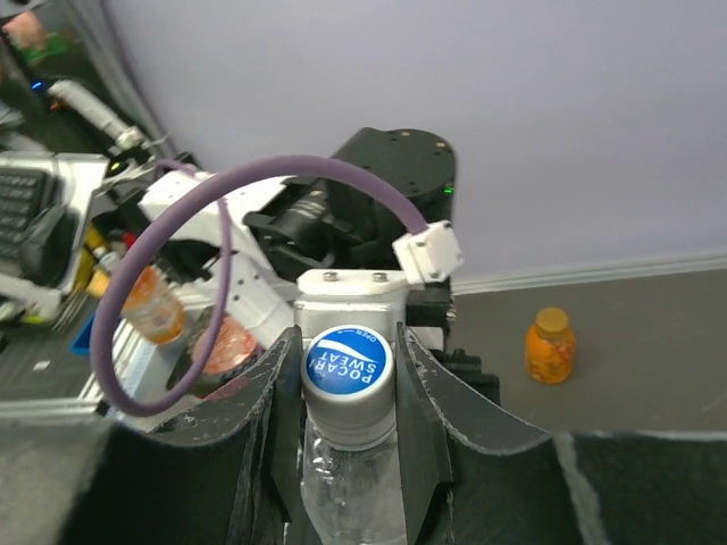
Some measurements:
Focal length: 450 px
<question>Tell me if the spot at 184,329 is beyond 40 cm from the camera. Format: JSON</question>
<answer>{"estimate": true}</answer>
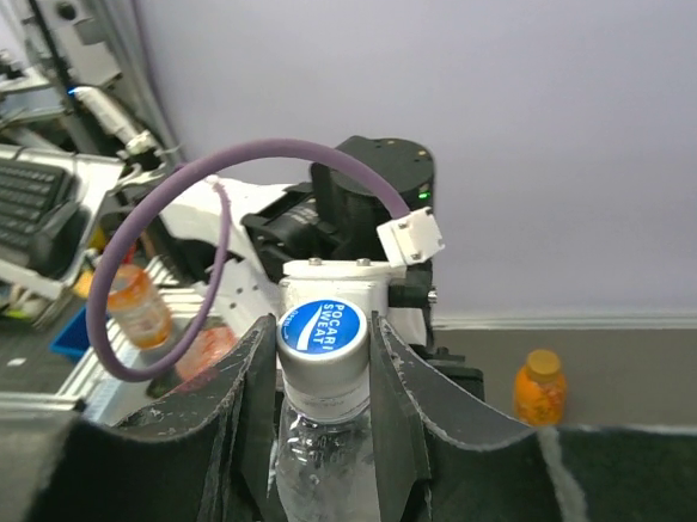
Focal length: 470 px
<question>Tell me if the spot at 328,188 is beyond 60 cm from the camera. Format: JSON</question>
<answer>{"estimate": false}</answer>
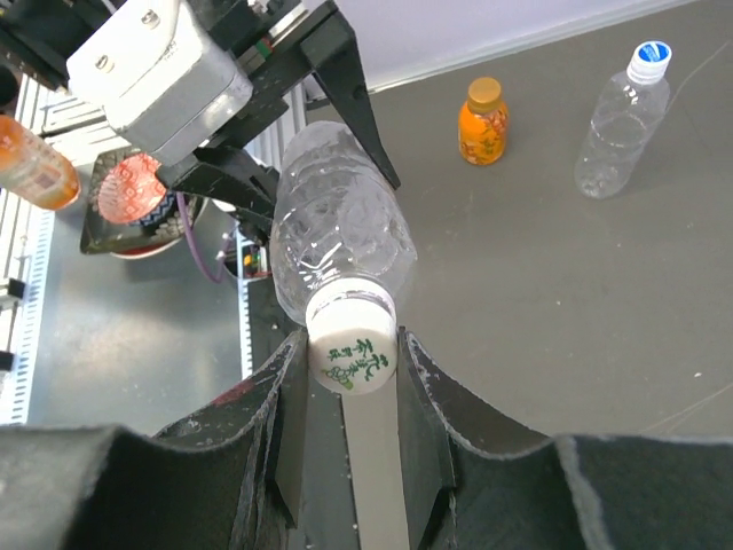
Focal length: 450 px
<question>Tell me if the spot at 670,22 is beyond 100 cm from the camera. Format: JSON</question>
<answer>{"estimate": false}</answer>
